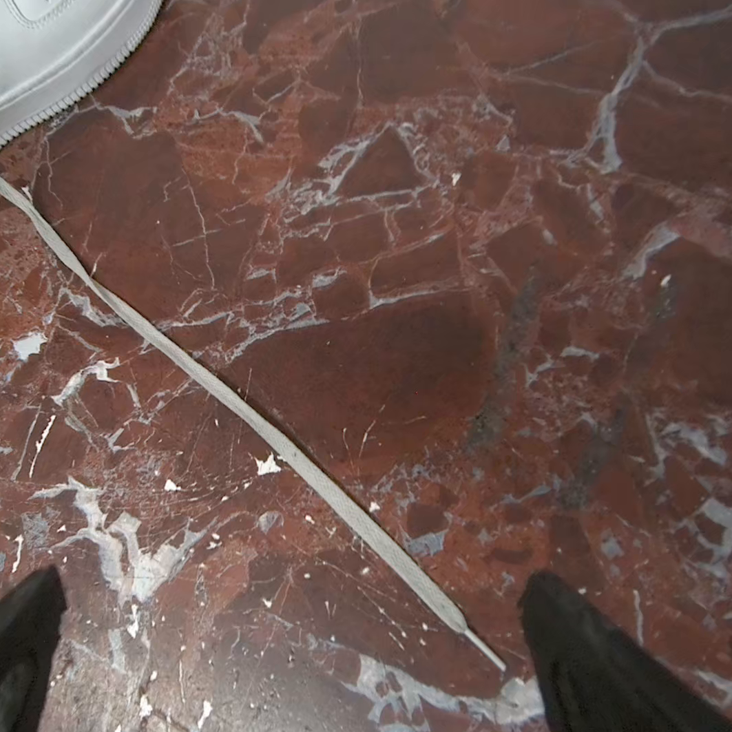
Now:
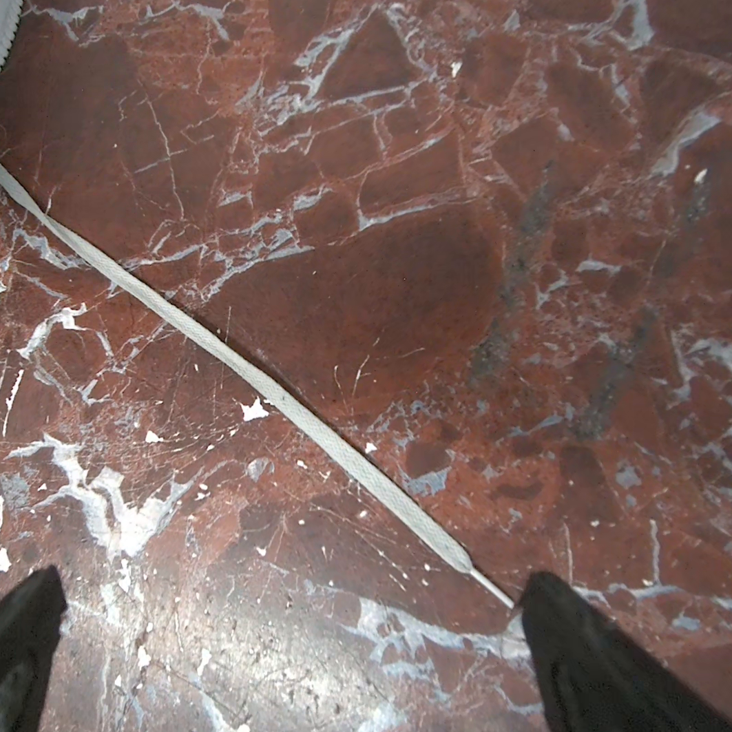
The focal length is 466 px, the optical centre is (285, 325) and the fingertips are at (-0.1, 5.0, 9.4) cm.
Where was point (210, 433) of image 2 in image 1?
[225, 485]
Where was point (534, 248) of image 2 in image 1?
[523, 333]
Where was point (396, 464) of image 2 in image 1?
[397, 523]
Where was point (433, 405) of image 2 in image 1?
[432, 470]
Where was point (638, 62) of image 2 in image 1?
[609, 183]
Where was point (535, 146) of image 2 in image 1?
[523, 246]
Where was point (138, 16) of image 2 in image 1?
[186, 117]
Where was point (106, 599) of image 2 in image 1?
[113, 644]
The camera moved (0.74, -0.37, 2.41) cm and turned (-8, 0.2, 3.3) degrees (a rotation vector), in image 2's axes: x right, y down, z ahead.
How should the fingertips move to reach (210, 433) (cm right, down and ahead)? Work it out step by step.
In image 1: (225, 485)
Lens distortion: small
Without the rotation = (225, 485) rotated by (8, -0.2, -3.3) degrees = (233, 418)
Disparity in x = 233 - 210 = 23 px
Pixels from centre = 233 - 285 = -52 px
Depth = (focal length × move right - pixels from centre × move ahead) / disparity = (466 × 0.74 - (-52) × 2.41) / 23 = (344.84 - (-125.32)) / 23 = 470.16 / 23 = 20.4 cm
Right of the camera ≈ -3.3 cm
Down from the camera ≈ 4.4 cm
Offset = (right, down, depth) - fingertips = (-3.3, 4.4, 20.4) - (-0.1, 5.0, 9.4) = (-3.2, -0.6, 11.0) cm
Between the fingers? no
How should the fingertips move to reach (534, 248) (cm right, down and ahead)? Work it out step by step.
In image 1: (523, 333)
Lens distortion: small, but non-square pixels can throw off triangulation
Depth ≈ 18.9 cm
Right of the camera = (x - centre x) × depth / focal length = (534 - 285) × 18.9 / 466 = 10.1 cm
Down from the camera = (y - centre y) × depth / focal length = (248 - 325) × 18.9 / 466 = -3.1 cm
Offset = (right, down, depth) - fingertips = (10.1, -3.1, 18.9) - (-0.1, 5.0, 9.4) = (10.2, -8.1, 9.5) cm
Between the fingers? no
